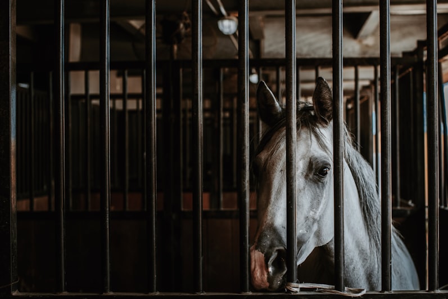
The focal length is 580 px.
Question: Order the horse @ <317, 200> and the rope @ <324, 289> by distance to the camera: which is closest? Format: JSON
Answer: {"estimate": "rope"}

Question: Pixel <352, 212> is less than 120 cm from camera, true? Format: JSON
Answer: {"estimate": false}

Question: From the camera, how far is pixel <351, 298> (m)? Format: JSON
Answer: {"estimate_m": 1.560}

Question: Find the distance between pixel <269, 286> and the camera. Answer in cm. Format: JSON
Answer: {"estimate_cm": 161.2}

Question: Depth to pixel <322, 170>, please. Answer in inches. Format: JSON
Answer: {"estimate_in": 74.2}

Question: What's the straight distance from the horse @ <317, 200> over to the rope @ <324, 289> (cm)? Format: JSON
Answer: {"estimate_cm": 35.8}

